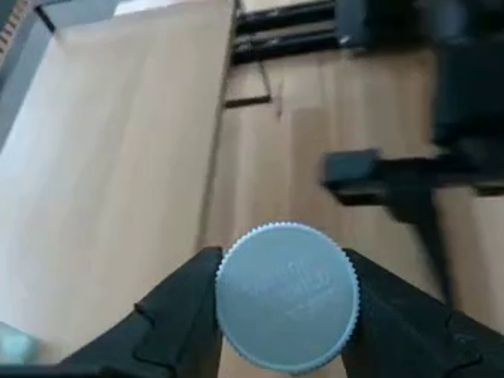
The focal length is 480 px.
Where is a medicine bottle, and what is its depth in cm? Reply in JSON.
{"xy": [287, 295], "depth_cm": 8.4}
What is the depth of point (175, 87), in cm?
40.0
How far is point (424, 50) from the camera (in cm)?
54.1
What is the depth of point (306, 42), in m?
0.580
